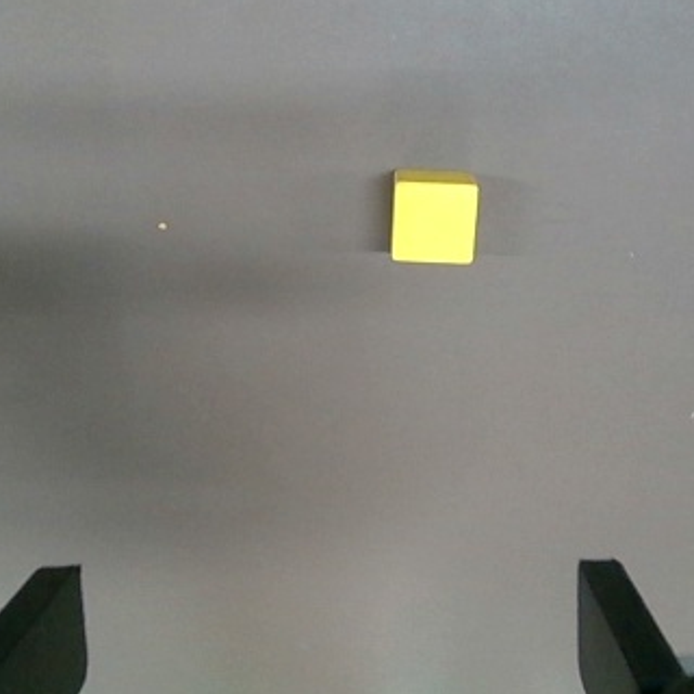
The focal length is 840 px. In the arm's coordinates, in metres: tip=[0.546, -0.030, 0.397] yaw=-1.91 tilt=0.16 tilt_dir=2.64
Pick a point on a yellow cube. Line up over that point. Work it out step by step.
Yellow cube: pixel (432, 202)
Going straight down, the gripper lands at: (379, 196)
Error right in the picture ≈ 0.033 m
Error up in the picture ≈ 0.004 m
Picture right, in the arm's axes = (cos(yaw), sin(yaw)) = (cos(-1.91), sin(-1.91)) = (-0.333, -0.943)
Picture up, in the arm's axes = (-sin(yaw), cos(yaw)) = (0.943, -0.333)
Move = error right × picture right + error up × picture up = 0.033 × (-0.333, -0.943) + 0.004 × (0.943, -0.333) = (-0.007, -0.032) m
New position = tip + move = (0.546, -0.030) + (-0.007, -0.032) = (0.539, -0.062) m
Length of the move = √((-0.007)² + (-0.032)²) = 0.033 m
Lined up to begin with (within 0.02 m)? 0.033 ≥ 0.02, so no
